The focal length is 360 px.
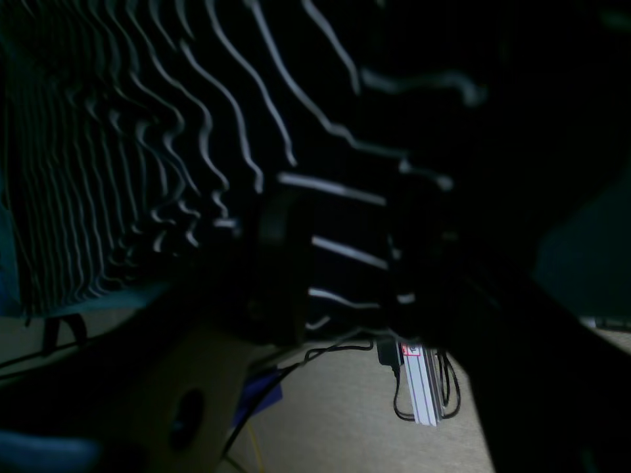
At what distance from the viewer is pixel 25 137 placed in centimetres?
46.2

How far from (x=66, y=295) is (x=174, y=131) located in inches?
11.32

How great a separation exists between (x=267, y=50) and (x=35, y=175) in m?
0.384

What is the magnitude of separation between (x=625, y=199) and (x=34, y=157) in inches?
21.32

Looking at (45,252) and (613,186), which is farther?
(45,252)

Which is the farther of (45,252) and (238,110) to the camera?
(45,252)

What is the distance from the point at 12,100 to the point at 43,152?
0.385 ft

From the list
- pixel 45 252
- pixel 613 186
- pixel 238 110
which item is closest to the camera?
pixel 613 186

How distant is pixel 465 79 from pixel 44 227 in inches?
19.03

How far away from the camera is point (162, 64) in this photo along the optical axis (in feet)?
0.832

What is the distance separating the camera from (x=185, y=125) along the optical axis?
24.8 centimetres

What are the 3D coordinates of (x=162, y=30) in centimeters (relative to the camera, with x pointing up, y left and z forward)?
(13.6, 10.0, 25.1)

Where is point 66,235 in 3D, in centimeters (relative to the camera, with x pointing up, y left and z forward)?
(0.1, 25.7, 40.7)

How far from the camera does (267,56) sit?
198 mm

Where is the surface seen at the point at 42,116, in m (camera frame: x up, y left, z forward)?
(0.128, 0.289, 0.419)

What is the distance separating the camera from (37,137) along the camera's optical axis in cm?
43.7

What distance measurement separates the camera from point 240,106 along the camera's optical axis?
216 mm

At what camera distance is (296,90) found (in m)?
0.190

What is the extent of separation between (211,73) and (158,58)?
2.18 inches

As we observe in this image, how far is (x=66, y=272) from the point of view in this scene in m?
0.420

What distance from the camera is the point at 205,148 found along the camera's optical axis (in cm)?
23.8

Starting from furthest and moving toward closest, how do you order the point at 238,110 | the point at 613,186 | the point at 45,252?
the point at 45,252 → the point at 238,110 → the point at 613,186
